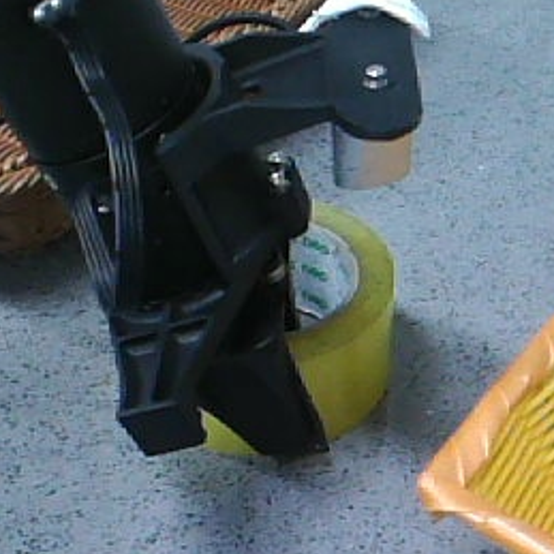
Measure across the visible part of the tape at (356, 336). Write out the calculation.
Actual span ≈ 9.5 cm
Edge pixels: (339, 437), (344, 213)
Apparent span = sqrt((344 - 339)^2 + (437 - 213)^2) = 224 px
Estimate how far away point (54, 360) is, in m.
0.453
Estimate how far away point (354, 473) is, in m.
0.406
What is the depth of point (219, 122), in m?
0.287
